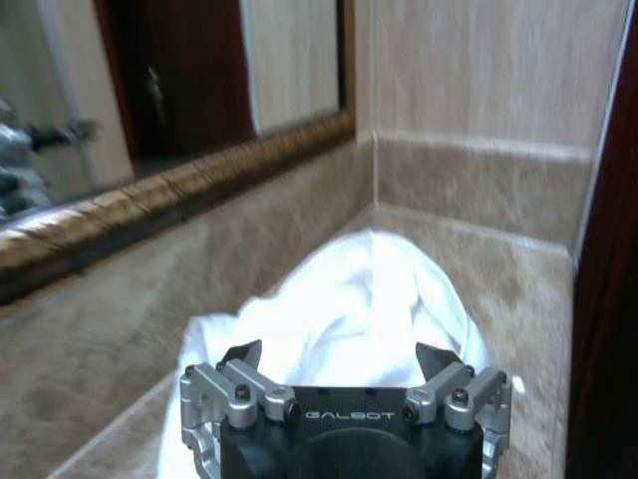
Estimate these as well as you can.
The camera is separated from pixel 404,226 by 63.9 cm.
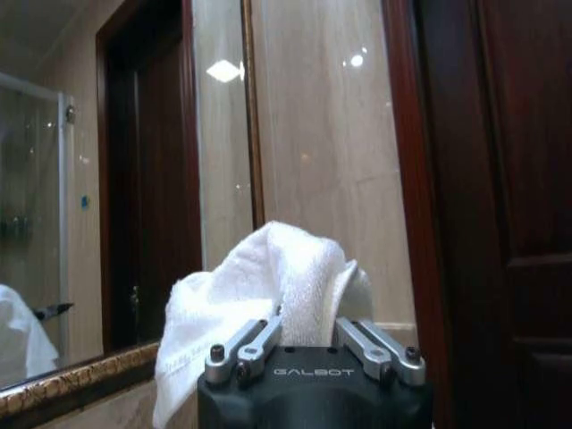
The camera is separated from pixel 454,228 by 74.2 cm.
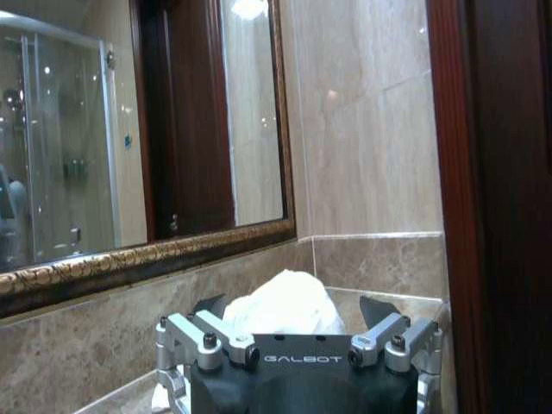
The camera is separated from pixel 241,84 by 106.6 cm.
